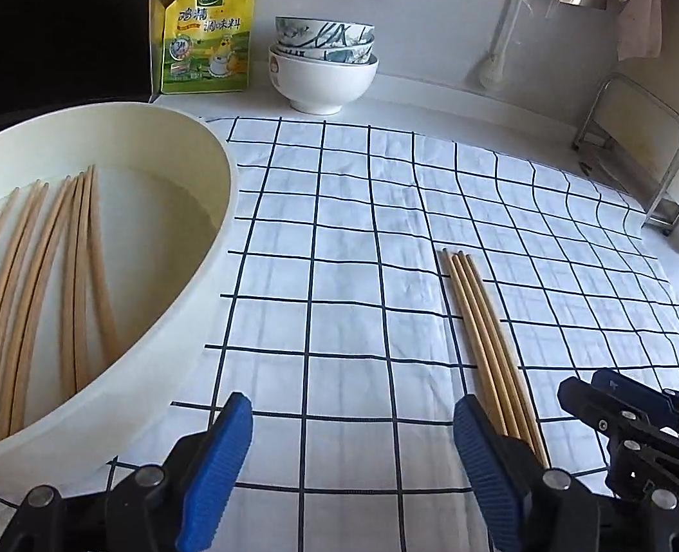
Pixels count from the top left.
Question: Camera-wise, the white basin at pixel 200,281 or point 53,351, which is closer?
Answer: white basin at pixel 200,281

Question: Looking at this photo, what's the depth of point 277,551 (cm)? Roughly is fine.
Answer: 14

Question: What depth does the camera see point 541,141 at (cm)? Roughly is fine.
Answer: 56

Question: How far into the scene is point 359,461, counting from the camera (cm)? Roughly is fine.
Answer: 18

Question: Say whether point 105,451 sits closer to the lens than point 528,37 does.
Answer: Yes

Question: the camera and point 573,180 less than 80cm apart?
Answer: Yes

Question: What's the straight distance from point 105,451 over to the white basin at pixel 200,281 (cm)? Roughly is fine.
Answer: 8

